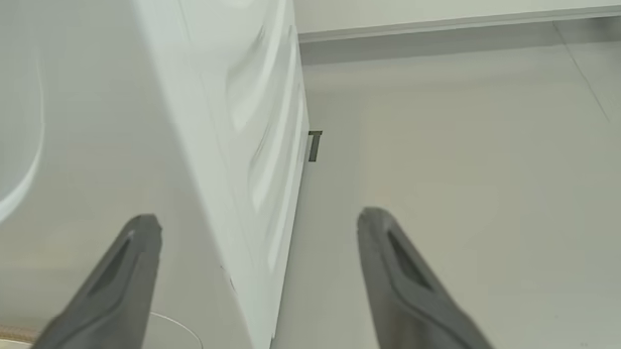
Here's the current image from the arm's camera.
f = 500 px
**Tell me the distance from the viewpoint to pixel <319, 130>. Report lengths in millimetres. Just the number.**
855

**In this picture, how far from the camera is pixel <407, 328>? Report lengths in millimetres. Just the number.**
87

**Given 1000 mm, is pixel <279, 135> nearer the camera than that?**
Yes

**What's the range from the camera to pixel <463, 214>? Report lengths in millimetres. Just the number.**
683

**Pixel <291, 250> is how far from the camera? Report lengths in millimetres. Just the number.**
660

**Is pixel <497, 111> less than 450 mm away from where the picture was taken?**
No

